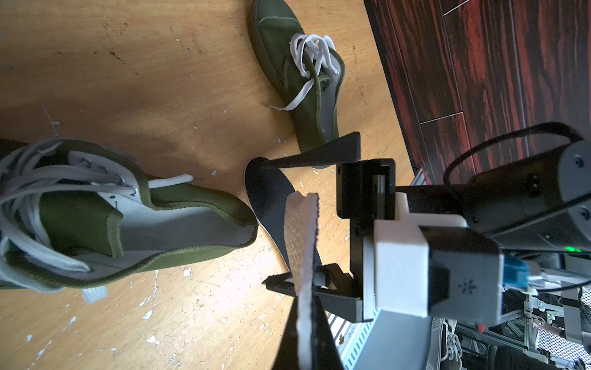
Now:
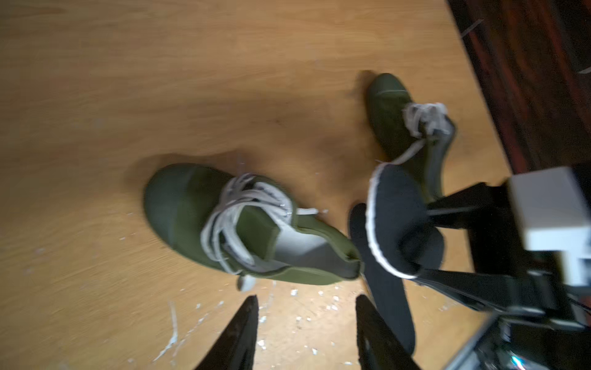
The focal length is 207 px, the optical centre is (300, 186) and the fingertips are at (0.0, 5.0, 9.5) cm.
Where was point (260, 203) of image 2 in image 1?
[75, 184]
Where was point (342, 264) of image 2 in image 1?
[235, 231]
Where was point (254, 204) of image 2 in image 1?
[64, 188]
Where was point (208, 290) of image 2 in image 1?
[42, 312]
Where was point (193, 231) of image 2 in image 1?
out of view
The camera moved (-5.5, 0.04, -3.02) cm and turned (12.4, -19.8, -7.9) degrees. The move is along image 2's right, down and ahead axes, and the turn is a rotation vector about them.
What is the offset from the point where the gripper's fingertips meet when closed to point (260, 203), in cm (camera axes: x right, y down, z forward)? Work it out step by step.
Match in image 1: (75, 184)
Lens distortion: small
With the camera's turn undone = (75, 184) rotated by (-12.4, 19.8, 7.9) degrees = (190, 205)
Shift in x = 190 - 260 = -70 px
Pixels from centre = 190 - 300 = -110 px
Depth = (focal length * move right - pixels from centre * move ahead) / shift = (207 * (-5.5) - (-110) * (-3.02)) / (-70) = (-1138.5 - 332.2) / (-70) = -1470.7 / (-70) = 21.0 cm
Right of the camera = (x - centre x) * depth / focal length = (260 - 300) * 21.0 / 207 = -4.1 cm
Down from the camera = (y - centre y) * depth / focal length = (203 - 186) * 21.0 / 207 = 1.7 cm
Offset = (right, down, depth) - fingertips = (-4.1, 1.7, 21.0) - (0.0, 5.0, 9.5) = (-4.1, -3.3, 11.5) cm
Would the fingertips close on that exact spot? no
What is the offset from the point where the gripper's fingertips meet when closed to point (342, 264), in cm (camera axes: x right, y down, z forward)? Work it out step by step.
Match in image 1: (235, 231)
Lens distortion: small
With the camera's turn undone = (235, 231) rotated by (-12.4, 19.8, 7.9) degrees = (298, 273)
Shift in x = 298 - 342 = -44 px
Pixels from centre = 298 - 300 = -2 px
Depth = (focal length * move right - pixels from centre * move ahead) / shift = (207 * (-5.5) - (-2) * (-3.02)) / (-44) = (-1138.5 - 6.04) / (-44) = -1144.54 / (-44) = 26.0 cm
Right of the camera ≈ 5.3 cm
Down from the camera ≈ 9.2 cm
Offset = (right, down, depth) - fingertips = (5.3, 9.2, 26.0) - (0.0, 5.0, 9.5) = (5.3, 4.2, 16.5) cm
Would the fingertips close on that exact spot? no
